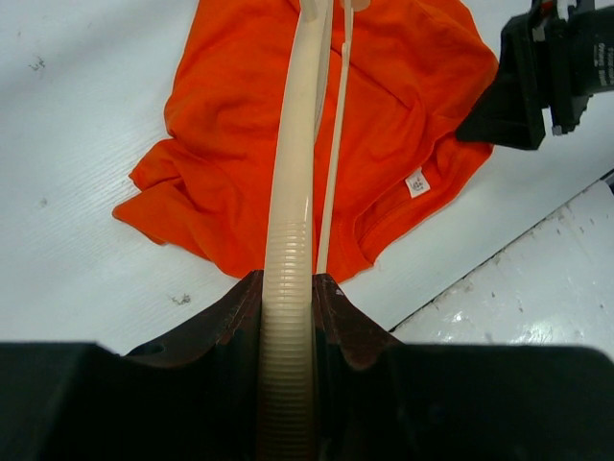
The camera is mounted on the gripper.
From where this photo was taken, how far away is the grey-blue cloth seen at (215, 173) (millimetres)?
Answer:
The camera can't see the grey-blue cloth from here.
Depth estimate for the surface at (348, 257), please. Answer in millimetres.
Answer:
366 millimetres
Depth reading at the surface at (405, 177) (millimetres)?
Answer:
389 millimetres
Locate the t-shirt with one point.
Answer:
(222, 144)
